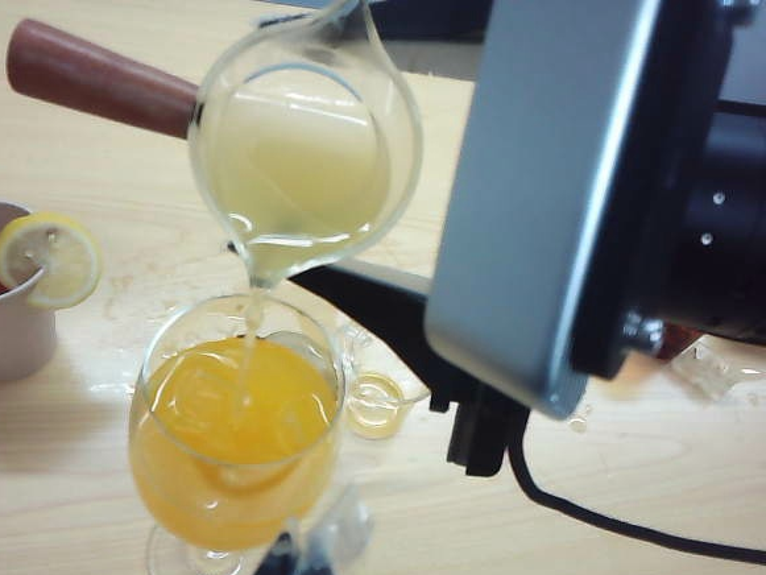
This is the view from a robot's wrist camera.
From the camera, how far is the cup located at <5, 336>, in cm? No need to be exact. 33 cm, roughly.
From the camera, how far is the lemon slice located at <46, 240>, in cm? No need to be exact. 32 cm, roughly.
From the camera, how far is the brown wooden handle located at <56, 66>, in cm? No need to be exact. 15 cm, roughly.
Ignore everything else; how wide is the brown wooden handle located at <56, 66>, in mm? Approximately 16 mm.
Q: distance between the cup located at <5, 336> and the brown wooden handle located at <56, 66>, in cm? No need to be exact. It comes to 24 cm.
